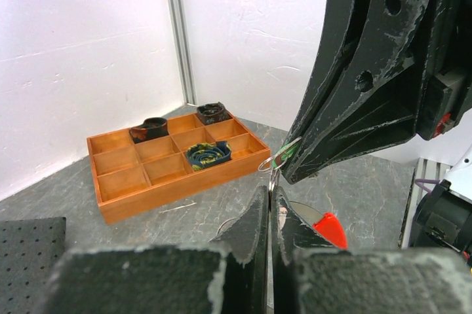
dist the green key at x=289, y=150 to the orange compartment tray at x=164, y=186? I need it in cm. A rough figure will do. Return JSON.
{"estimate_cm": 43}
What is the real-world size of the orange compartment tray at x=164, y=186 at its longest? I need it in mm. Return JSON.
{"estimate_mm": 347}
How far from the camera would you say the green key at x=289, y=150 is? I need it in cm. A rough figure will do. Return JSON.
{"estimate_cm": 16}
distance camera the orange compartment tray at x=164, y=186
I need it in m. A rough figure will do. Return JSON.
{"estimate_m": 0.53}
